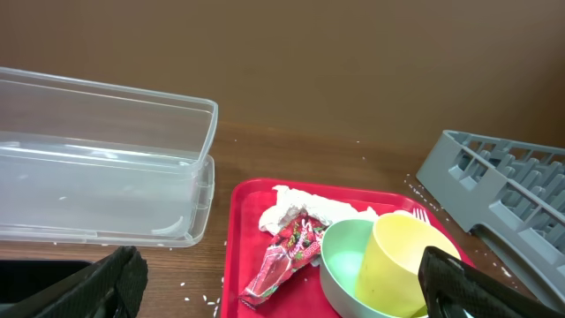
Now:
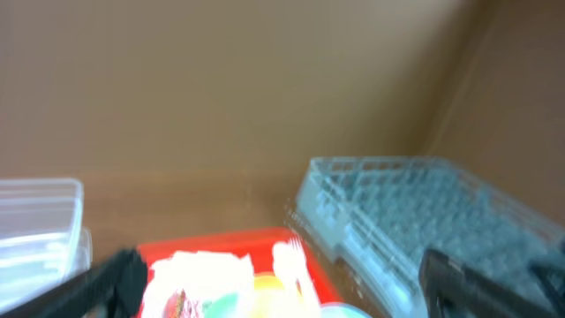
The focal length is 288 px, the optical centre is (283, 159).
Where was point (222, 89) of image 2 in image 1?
[351, 46]
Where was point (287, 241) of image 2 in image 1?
[411, 210]
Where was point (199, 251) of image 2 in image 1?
[316, 194]
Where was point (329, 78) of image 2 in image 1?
[474, 44]
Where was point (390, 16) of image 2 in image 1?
out of view
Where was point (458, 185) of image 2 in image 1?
out of view
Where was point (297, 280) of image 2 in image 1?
hidden
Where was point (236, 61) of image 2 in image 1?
[371, 15]
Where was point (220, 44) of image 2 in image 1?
out of view
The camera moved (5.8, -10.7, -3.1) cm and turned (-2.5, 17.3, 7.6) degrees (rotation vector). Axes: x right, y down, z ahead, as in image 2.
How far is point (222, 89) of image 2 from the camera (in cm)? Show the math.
In image 1: (351, 46)
Lens distortion: small
With the camera's turn undone = (351, 46) rotated by (2.5, -17.3, -7.6) degrees = (247, 31)
Disparity in y = 31 − 89 = -58 px
Pixels from centre = 31 − 159 = -128 px
Depth = (focal length × move down − pixels from centre × move ahead) / disparity = (288 × (-10.7) − (-128) × (-3.1)) / (-58) = (-3081.6 − 396.8) / (-58) = -3478.4 / (-58) = 60.0 cm
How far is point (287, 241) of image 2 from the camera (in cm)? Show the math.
In image 1: (411, 210)
Lens distortion: small
With the camera's turn undone = (411, 210) rotated by (2.5, -17.3, -7.6) degrees = (321, 183)
Disparity in y = 183 − 241 = -58 px
Pixels from centre = 183 − 159 = 24 px
Depth = (focal length × move down − pixels from centre × move ahead) / disparity = (288 × (-10.7) − 24 × (-3.1)) / (-58) = (-3081.6 − (-74.4)) / (-58) = -3007.2 / (-58) = 51.8 cm
